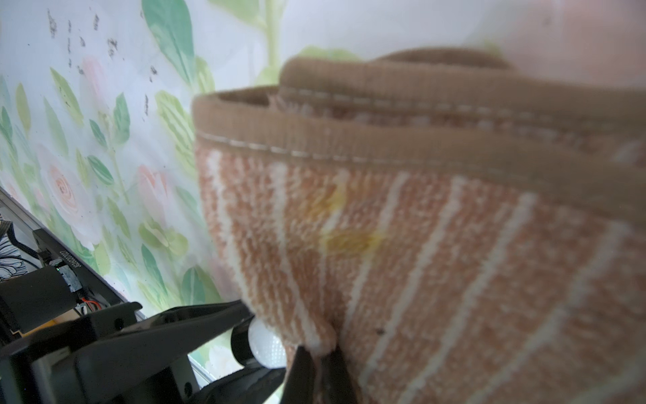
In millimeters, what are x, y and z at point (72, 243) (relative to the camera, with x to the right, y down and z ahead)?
(-321, 44, 294)

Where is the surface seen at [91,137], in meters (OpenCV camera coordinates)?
(-0.181, -0.051, 0.180)

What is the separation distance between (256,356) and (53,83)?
0.818 ft

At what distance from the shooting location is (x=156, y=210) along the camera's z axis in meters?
0.171

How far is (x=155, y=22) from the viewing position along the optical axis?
0.370 ft

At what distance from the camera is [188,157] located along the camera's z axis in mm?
135

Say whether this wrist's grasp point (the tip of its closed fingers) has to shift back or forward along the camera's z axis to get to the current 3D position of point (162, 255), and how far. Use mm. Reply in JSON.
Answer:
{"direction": "forward", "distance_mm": 94}

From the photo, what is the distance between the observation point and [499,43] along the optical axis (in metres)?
0.062

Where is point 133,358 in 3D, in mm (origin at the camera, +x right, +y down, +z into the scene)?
(-83, 64, 102)

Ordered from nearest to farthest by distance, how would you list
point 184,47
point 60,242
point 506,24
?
point 506,24 < point 184,47 < point 60,242

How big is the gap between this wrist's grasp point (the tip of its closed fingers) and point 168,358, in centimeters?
7.6

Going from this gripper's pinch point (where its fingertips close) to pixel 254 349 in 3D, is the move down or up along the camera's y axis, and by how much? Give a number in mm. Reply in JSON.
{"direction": "down", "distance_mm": 18}

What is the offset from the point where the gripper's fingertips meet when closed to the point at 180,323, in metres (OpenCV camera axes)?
(-0.070, 0.004, 0.019)

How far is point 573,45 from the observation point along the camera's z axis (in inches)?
2.24

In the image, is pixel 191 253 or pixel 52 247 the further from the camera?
pixel 52 247

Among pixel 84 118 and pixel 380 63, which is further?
pixel 84 118

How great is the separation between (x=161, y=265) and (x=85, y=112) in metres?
0.124

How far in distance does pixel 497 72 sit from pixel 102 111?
0.746ft

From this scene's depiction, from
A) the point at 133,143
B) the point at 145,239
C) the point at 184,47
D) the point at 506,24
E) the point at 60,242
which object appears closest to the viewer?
the point at 506,24

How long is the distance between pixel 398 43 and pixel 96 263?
1.229ft

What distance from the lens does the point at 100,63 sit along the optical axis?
14.3cm

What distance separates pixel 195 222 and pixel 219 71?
0.299ft

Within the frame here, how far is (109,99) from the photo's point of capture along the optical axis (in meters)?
0.151

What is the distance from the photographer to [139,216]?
18.7 centimetres

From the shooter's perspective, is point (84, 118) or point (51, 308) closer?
point (84, 118)

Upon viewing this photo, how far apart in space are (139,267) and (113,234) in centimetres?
4.1

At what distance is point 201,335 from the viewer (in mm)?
116
